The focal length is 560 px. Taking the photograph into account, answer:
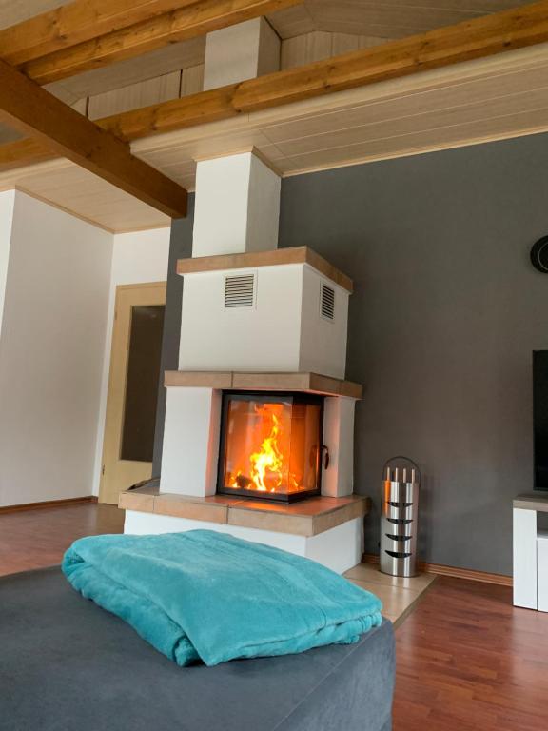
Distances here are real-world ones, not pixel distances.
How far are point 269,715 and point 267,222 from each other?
3574 millimetres

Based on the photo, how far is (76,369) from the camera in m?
5.44

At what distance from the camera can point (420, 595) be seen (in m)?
2.92

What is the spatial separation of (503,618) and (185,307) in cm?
251

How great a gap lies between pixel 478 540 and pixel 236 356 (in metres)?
1.80

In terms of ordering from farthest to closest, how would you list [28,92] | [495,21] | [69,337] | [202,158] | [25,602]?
[69,337], [202,158], [28,92], [495,21], [25,602]

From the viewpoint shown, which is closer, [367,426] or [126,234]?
[367,426]

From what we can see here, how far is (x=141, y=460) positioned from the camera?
212 inches

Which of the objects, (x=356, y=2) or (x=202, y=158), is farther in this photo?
(x=202, y=158)

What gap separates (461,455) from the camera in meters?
3.40

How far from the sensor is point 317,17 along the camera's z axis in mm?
3594

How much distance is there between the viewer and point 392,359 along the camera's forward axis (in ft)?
12.1

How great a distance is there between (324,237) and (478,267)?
1075mm

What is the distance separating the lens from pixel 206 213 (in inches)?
153

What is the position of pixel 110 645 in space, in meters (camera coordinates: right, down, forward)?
(-0.28, 0.48, 0.96)

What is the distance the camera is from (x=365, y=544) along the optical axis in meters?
3.61

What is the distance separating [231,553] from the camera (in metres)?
1.28

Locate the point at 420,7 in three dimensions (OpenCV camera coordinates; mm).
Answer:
(858, -2090, 3295)

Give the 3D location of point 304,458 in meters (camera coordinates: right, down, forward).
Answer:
(0.18, 0.55, 3.36)

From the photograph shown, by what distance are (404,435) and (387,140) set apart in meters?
1.89

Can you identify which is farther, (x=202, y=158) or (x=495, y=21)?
(x=202, y=158)

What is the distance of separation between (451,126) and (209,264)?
1696 mm

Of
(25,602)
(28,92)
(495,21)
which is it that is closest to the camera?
(25,602)
